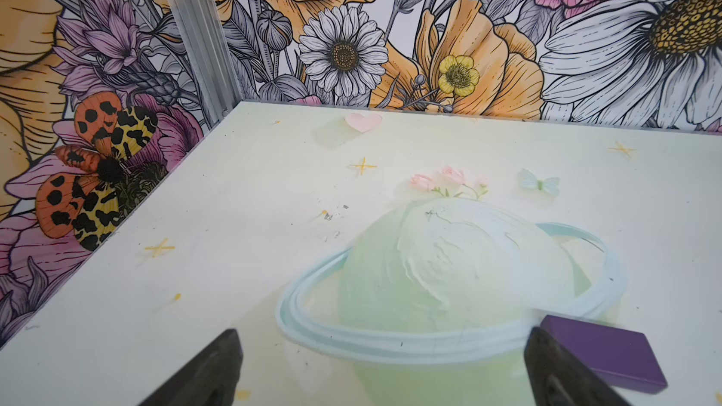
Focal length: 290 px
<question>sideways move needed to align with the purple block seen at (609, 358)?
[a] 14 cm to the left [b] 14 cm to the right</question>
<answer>b</answer>
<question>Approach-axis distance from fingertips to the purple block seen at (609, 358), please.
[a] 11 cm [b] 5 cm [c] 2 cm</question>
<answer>b</answer>
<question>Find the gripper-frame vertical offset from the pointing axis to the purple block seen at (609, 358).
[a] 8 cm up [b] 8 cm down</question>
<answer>b</answer>
